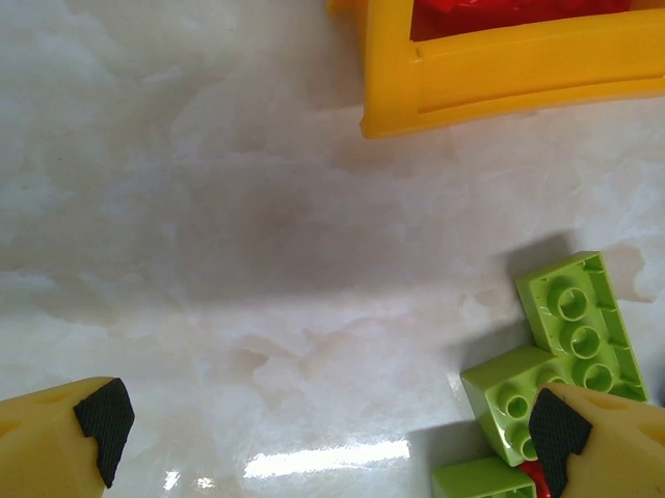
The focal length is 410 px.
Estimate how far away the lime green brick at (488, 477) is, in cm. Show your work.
True span: about 3.5 cm
Endpoints: (431, 477), (529, 477)
Apparent span = 529 - 431 = 98 px
Depth = focal length * true span / apparent span = 410 * 3.5 / 98 = 14.6 cm
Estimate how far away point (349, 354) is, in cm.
15.8
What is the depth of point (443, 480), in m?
0.154
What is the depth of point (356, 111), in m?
0.155
